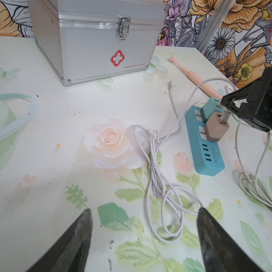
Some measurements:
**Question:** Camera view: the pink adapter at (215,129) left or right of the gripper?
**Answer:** right

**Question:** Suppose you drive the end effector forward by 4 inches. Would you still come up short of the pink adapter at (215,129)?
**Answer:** yes

